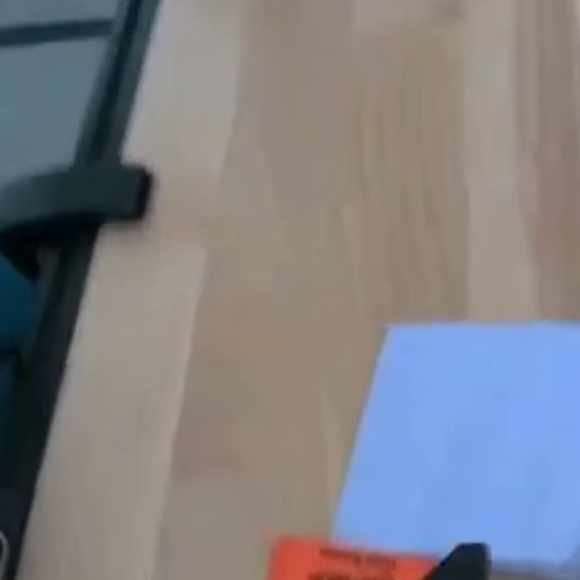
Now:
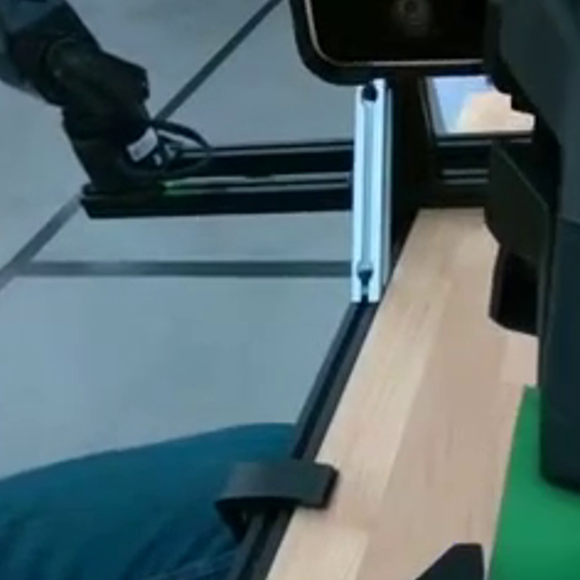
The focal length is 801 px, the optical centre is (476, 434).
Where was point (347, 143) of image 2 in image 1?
out of view
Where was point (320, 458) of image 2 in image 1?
[125, 159]
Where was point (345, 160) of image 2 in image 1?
out of view
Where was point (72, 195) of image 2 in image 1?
out of view
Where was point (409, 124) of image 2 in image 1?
out of view
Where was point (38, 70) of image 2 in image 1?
out of view
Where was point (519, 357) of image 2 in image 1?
out of view
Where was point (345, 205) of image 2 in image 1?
out of view
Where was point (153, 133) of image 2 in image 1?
out of view
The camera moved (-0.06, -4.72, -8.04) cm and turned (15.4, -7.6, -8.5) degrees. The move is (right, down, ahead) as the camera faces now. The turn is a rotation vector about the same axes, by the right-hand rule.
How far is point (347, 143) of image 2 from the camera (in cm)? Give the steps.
In image 1: out of view, so can't triangulate
Depth ≈ 61.3 cm
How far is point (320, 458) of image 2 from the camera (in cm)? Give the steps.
In image 1: (125, 159)
Lens distortion: small
Corrected for the turn = (125, 159) rotated by (-15.4, 7.6, 8.5) degrees = (286, 355)
Parallax in y = 355 - 458 = -103 px
Pixels from centre = 355 - 434 = -79 px
Depth = (focal length · move down - pixels from centre · move ahead) / parallax = (801 · (-4.72) - (-79) · (-8.04)) / (-103) = (-3780.72 - 635.16) / (-103) = -4415.88 / (-103) = 42.9 cm
